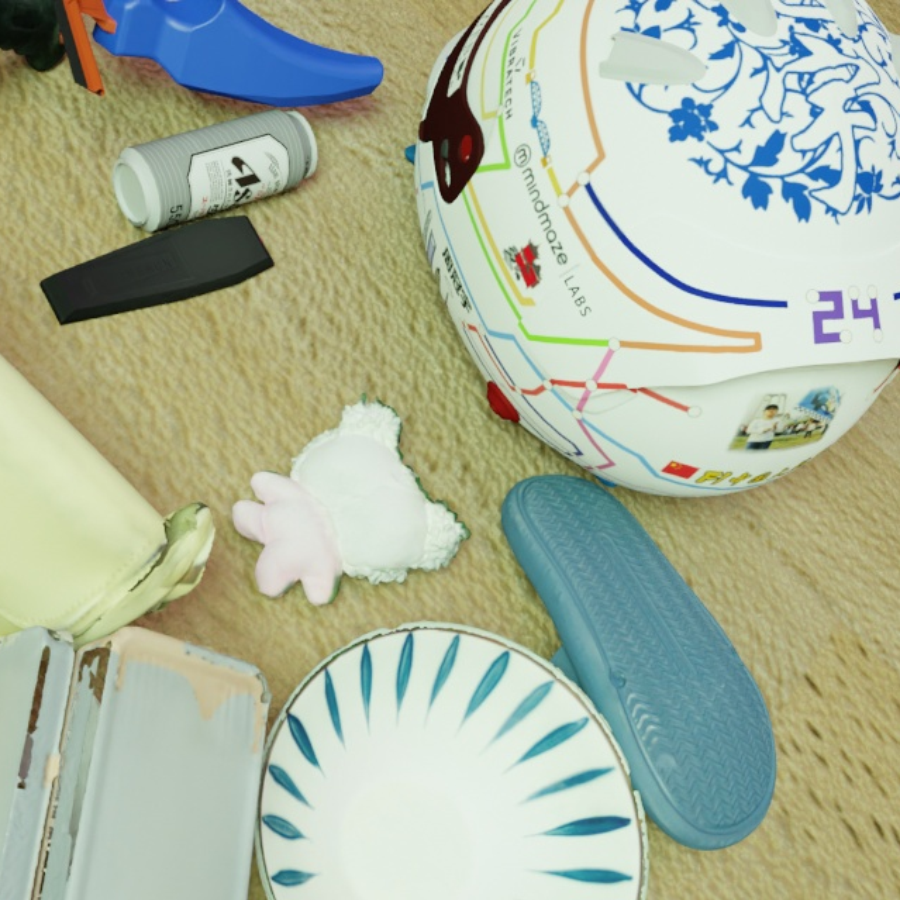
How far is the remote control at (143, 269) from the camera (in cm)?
67.4
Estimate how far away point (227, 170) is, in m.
0.670
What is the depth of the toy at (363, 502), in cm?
63.3
